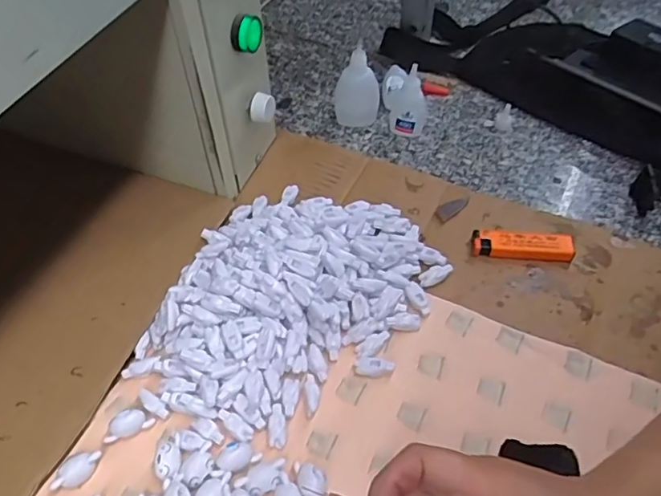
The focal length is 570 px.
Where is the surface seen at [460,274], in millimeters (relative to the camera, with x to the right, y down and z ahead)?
(105, 22, 465)

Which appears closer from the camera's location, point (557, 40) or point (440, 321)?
point (440, 321)

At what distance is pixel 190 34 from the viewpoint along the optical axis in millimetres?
386

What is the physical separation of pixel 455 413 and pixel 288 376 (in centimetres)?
11.9

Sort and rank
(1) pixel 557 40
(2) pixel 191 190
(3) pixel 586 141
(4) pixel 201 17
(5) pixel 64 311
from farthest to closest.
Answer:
(1) pixel 557 40
(3) pixel 586 141
(2) pixel 191 190
(5) pixel 64 311
(4) pixel 201 17

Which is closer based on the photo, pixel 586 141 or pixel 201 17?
pixel 201 17

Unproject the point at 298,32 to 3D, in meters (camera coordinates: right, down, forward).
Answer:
(-0.039, -0.266, 0.704)

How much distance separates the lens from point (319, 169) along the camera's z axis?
547mm

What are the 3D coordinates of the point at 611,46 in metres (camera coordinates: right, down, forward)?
(0.280, -0.200, 0.580)

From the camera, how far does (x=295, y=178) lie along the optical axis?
0.534m

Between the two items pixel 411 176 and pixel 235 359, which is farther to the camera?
pixel 411 176

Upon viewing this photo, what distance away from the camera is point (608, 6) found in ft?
2.293

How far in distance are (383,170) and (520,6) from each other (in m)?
0.314

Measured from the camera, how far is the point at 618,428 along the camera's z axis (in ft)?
1.278

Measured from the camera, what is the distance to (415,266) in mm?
469

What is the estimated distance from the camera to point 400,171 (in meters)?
0.548

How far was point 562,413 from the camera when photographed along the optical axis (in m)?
0.398

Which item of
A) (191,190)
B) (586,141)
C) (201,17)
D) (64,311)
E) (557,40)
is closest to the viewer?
(201,17)

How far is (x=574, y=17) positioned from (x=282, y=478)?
2.049 ft

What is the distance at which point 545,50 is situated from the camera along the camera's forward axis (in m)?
0.606

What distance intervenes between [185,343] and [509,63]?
44.9cm

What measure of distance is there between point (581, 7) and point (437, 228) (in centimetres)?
39.0

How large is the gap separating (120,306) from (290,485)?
190mm
